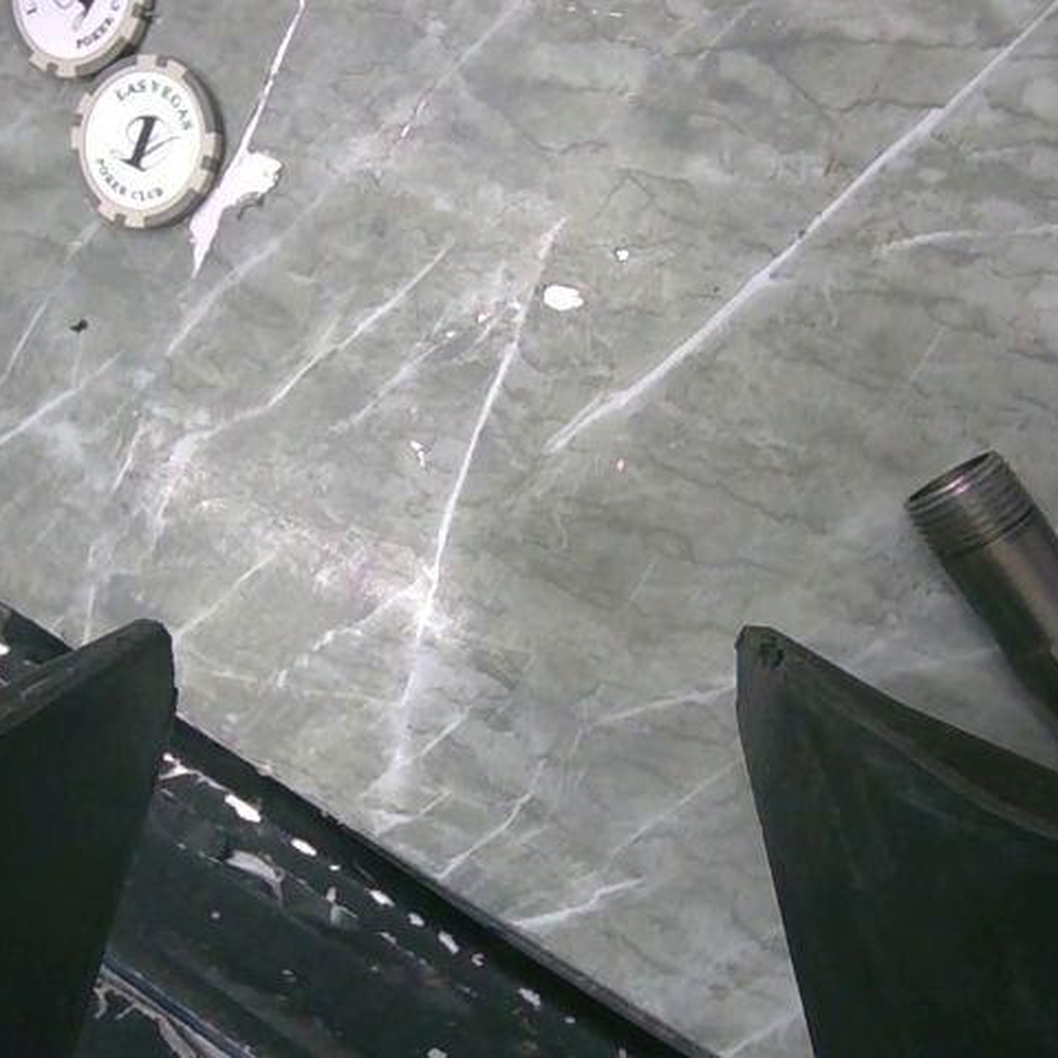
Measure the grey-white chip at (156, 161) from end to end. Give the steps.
Physical span ~ 4.0 cm
Endpoints: (119, 65), (179, 219)
Apparent span = sqrt((179 - 119)**2 + (219 - 65)**2) = 165 px
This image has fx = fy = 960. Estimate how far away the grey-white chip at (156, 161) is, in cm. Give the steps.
Distance = focal length * physical span / apparent span = 960 * 4.0 / 165 = 23.3 cm
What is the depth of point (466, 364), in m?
0.21
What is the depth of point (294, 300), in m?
0.22
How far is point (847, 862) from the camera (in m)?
0.10
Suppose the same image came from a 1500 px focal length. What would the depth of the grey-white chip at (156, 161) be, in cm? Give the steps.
Distance = focal length * physical span / apparent span = 1500 * 4.0 / 165 = 36.4 cm
